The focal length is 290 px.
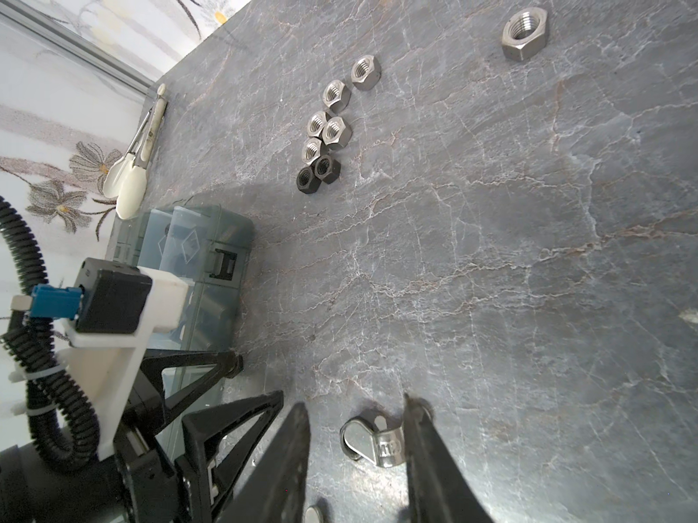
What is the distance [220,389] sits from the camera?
30.5 centimetres

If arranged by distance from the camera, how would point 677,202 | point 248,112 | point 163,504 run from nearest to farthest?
point 677,202, point 163,504, point 248,112

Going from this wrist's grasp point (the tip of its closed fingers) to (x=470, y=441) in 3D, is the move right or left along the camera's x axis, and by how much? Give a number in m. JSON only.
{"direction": "right", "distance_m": 0.066}

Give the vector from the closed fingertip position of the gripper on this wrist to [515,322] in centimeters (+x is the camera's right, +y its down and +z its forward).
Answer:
(9.0, -1.6, 6.5)

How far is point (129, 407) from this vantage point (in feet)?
0.593

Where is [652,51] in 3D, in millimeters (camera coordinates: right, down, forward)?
(155, -101, 144)

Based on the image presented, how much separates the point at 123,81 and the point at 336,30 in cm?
62.8

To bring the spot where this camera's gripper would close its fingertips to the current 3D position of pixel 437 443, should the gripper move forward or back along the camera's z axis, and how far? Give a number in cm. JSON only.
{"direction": "back", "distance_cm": 2.2}

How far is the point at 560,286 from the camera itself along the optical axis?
15.1 cm

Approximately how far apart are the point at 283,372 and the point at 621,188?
0.835 feet

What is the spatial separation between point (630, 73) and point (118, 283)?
0.282 m

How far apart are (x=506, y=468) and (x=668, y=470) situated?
0.062 meters

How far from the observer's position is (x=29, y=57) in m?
0.559

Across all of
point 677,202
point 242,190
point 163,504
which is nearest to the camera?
point 677,202

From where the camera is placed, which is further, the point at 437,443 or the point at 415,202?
the point at 415,202

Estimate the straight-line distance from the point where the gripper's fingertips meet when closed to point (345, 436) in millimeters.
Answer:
111

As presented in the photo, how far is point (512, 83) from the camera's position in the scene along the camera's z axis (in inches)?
7.20

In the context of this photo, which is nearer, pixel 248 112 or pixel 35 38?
pixel 248 112

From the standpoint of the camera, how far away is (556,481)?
14.1 centimetres

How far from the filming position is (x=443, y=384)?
0.584 feet

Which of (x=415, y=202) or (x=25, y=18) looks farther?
(x=25, y=18)

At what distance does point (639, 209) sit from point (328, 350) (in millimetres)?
202

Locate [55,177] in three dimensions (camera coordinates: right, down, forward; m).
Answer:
(-0.586, -0.159, 0.596)

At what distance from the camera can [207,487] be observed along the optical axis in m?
0.178

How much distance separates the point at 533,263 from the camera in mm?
160

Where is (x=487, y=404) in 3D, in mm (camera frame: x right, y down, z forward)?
(76, 73, 163)

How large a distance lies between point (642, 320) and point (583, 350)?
27 millimetres
